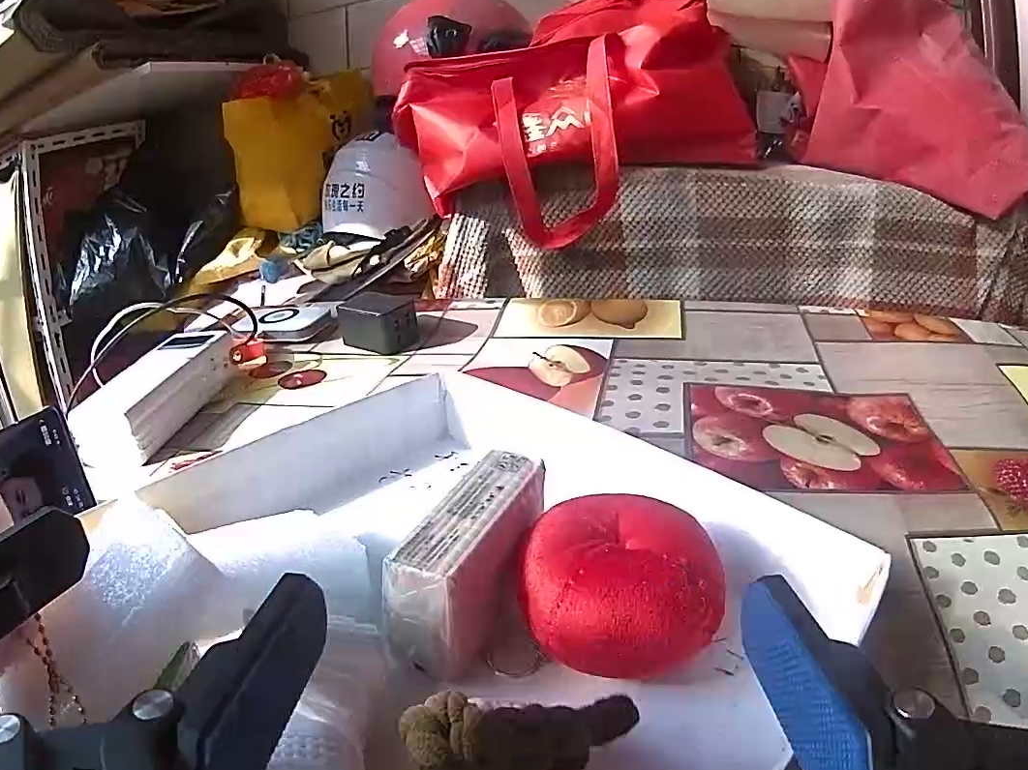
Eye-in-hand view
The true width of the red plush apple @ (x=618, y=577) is 0.06 m.
